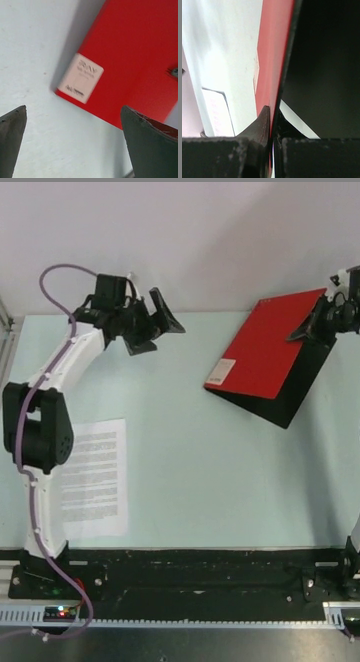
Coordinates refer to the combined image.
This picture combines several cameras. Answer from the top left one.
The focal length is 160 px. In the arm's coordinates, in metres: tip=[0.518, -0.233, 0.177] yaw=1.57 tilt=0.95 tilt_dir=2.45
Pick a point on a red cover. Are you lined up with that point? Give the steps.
Red cover: at (146, 55)
Spot straight below the gripper: (10, 87)
Error right in the image ≈ 0.235 m
Error up in the image ≈ 0.051 m
Image right, in the arm's axes = (cos(yaw), sin(yaw)) = (cos(1.57), sin(1.57)) = (0.001, 1.000)
Image up, in the arm's axes = (-sin(yaw), cos(yaw)) = (-1.000, 0.001)
Move = error right * image right + error up * image up = 0.235 * (0.001, 1.000) + 0.051 * (-1.000, 0.001) = (-0.051, 0.235) m
New position = tip + move = (0.518, -0.233) + (-0.051, 0.235) = (0.467, 0.002) m
Length of the move = sqrt((-0.051)^2 + 0.235^2) = 0.240 m
Lined up (within 0.02 m)? 0.240 >= 0.02, so no
